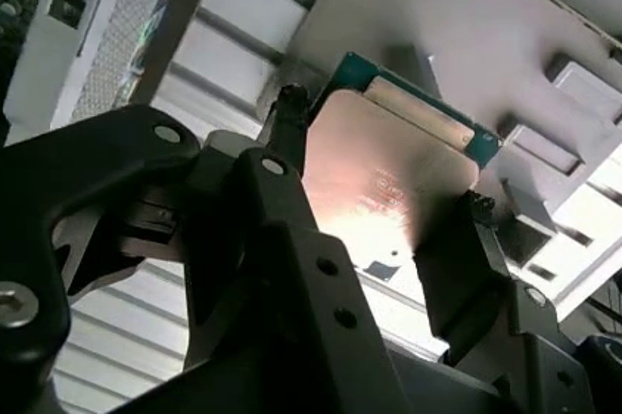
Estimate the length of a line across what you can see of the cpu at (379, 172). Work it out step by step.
Real size ≈ 4.1 cm
Opposite edges: (308, 129), (444, 211)
Size in the image = √((444 - 308)² + (211 - 129)²) = 159 px
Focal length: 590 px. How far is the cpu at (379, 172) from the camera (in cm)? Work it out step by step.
Depth = focal length · real size / size in the image = 590 · 4.1 / 159 = 15.2 cm
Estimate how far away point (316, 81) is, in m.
0.355
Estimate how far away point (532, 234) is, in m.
0.394
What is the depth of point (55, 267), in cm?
7.1
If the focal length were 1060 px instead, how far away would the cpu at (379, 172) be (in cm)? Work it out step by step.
Depth = focal length · real size / size in the image = 1060 · 4.1 / 159 = 27.3 cm
